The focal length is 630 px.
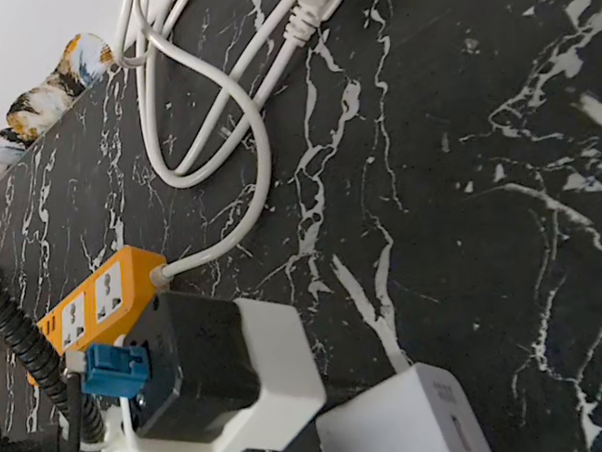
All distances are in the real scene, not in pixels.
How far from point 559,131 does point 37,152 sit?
0.54 metres

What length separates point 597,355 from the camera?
258mm

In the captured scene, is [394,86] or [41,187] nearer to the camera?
[394,86]

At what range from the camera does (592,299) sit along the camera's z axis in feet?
0.87

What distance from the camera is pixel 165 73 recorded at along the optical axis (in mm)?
504

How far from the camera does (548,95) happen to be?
296 mm

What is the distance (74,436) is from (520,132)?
0.695ft

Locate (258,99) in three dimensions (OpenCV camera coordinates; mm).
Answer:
(-29, -73, 405)

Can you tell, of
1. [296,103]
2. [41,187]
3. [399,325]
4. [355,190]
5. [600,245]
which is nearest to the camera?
[600,245]

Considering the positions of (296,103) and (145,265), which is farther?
(145,265)

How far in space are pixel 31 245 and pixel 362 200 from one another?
408 millimetres

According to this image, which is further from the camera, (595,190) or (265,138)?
(265,138)

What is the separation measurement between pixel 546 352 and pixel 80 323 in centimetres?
29.7

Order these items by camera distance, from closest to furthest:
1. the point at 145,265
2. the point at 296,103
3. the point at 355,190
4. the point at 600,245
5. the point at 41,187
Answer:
the point at 600,245
the point at 355,190
the point at 296,103
the point at 145,265
the point at 41,187

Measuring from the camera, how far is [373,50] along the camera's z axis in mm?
363

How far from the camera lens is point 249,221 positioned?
1.255 ft

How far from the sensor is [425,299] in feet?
1.00

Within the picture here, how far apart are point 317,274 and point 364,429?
0.09 metres

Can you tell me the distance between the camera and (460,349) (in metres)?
0.29

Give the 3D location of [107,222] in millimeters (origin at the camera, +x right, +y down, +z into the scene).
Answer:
(-163, -3, 516)

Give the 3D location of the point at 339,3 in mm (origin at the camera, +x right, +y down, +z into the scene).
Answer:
(16, -117, 386)

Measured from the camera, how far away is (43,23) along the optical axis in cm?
57.0

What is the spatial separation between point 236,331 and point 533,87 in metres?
0.18
